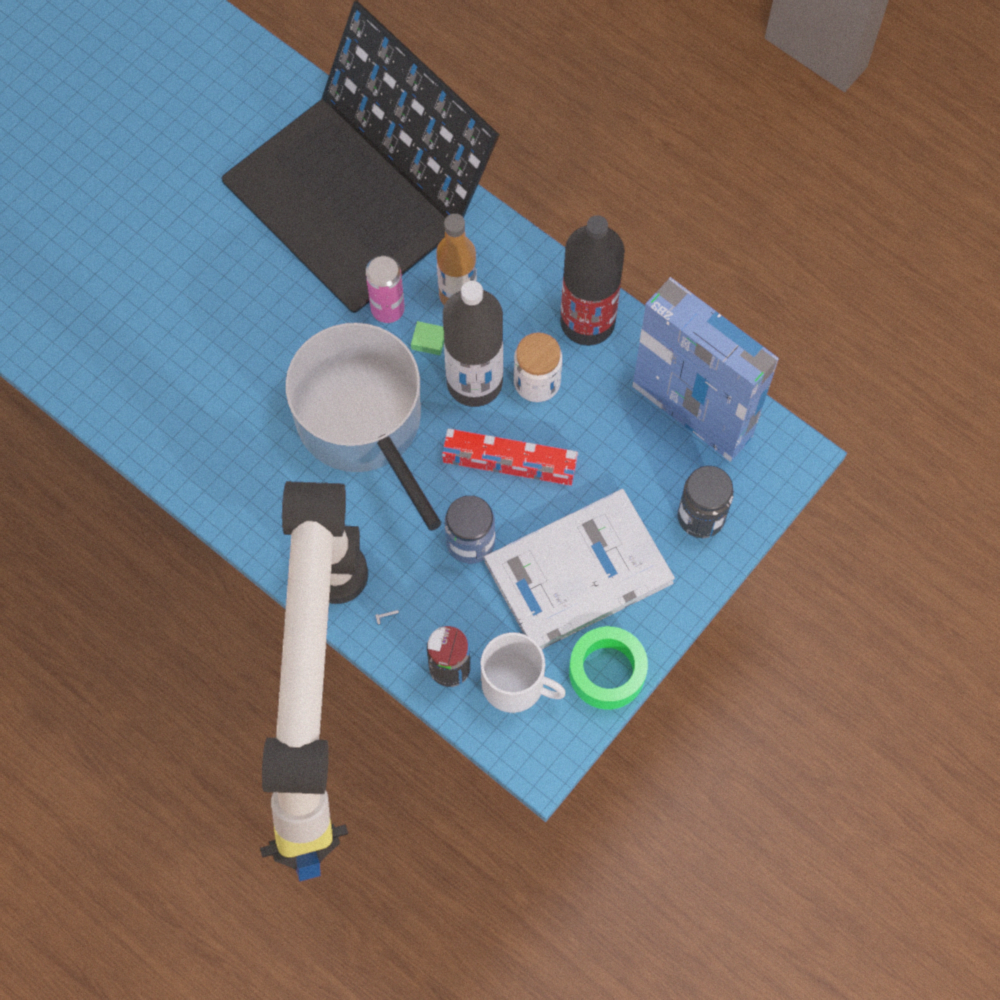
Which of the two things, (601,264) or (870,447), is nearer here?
(601,264)

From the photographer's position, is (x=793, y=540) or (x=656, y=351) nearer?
(x=656, y=351)

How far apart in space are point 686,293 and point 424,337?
0.470 meters

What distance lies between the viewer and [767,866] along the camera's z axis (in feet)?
11.349

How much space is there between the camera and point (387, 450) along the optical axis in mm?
2788

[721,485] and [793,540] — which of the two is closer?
[721,485]

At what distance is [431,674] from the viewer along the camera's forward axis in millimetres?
2768

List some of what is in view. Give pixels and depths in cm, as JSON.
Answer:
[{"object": "jar", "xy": [705, 502], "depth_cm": 274.9}, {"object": "mug", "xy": [515, 673], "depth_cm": 278.7}]

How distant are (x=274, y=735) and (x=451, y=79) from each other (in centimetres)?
146.5

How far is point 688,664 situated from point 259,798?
33.15 inches

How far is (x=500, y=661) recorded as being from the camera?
9.164 feet

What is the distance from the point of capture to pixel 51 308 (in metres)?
3.001

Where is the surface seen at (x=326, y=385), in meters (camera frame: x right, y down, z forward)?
(-0.270, -0.178, 2.950)

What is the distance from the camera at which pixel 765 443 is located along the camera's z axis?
2920 mm

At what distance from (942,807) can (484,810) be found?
0.845 meters

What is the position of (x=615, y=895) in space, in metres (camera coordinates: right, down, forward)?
(0.210, 0.718, 3.441)

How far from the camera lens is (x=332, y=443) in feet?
9.180

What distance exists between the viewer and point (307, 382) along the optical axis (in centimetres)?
294.8
